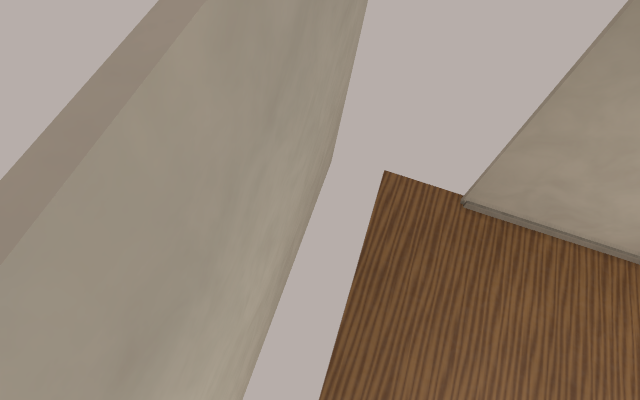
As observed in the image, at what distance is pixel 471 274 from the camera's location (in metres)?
3.345

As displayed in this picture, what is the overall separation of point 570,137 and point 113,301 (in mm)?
2975

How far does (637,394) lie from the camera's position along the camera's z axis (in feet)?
9.870

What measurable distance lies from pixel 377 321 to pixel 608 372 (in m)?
1.816

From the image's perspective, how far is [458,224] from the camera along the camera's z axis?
3568 mm

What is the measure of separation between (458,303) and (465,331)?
8.59 inches

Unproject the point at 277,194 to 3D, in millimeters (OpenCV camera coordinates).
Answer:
(-154, -20, 1444)

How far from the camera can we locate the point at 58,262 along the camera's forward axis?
0.379 meters

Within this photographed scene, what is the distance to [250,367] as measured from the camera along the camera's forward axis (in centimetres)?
253.5

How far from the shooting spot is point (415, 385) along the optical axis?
2875 mm

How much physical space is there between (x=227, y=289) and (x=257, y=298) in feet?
2.306

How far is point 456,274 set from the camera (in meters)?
3.330

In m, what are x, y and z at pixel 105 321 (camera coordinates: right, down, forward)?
(-0.271, 0.154, 0.505)

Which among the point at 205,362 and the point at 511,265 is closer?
the point at 205,362

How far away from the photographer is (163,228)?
1.919ft

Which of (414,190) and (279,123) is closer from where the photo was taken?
(279,123)

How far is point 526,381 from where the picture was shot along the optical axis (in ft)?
9.743

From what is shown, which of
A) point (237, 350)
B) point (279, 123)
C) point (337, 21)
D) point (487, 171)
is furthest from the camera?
point (487, 171)

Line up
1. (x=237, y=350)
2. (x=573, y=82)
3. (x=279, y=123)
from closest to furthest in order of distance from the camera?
(x=279, y=123), (x=237, y=350), (x=573, y=82)

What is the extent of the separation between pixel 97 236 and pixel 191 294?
424mm

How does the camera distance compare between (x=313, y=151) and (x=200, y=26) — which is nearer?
(x=200, y=26)

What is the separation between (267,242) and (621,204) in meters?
2.926

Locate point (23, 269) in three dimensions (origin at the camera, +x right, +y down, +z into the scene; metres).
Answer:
(-0.251, 0.059, 0.338)
